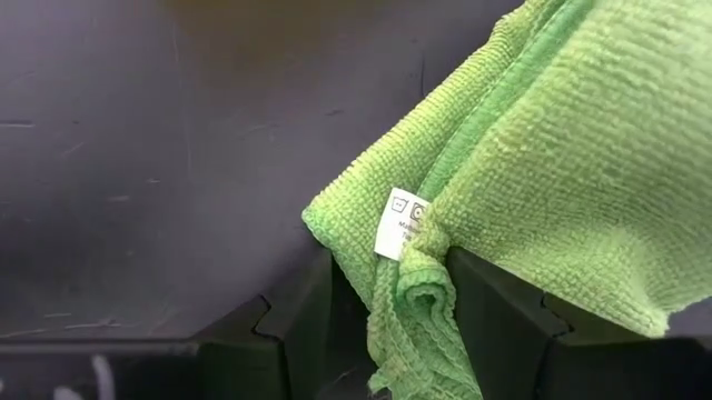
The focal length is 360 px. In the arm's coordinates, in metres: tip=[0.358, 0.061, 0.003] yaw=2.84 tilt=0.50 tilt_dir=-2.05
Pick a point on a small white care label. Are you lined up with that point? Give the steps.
Small white care label: at (401, 220)
Going straight down, the gripper lands at: (392, 266)
Gap right in the image ≈ 0.002 m
Gap up in the image ≈ 0.013 m
Image right, in the arm's axes = (cos(yaw), sin(yaw)) = (cos(2.84), sin(2.84)) = (-0.955, 0.297)
Image up, in the arm's axes = (-sin(yaw), cos(yaw)) = (-0.297, -0.955)
Move = gap right × image right + gap up × image up = 0.002 × (-0.955, 0.297) + 0.013 × (-0.297, -0.955) = (-0.006, -0.012) m
Target = tip + move = (0.358, 0.061) + (-0.006, -0.012) = (0.352, 0.049) m
Length of the move = √((-0.006)² + (-0.012)²) = 0.013 m
Lined up (within 0.02 m)? 0.013 < 0.02, so yes
